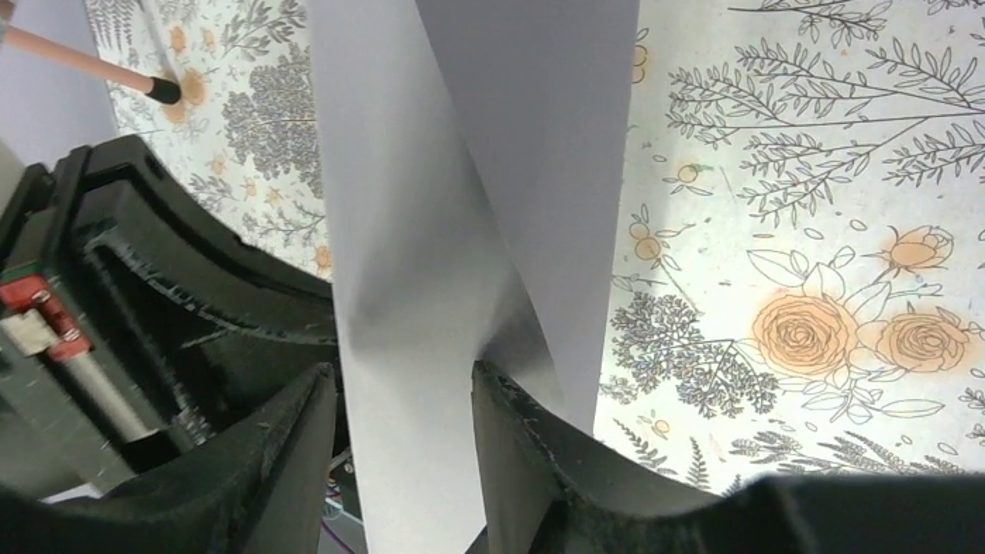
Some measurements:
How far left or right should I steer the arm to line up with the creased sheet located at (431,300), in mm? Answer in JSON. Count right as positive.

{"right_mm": 7}

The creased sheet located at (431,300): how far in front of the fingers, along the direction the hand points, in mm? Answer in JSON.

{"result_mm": 16}

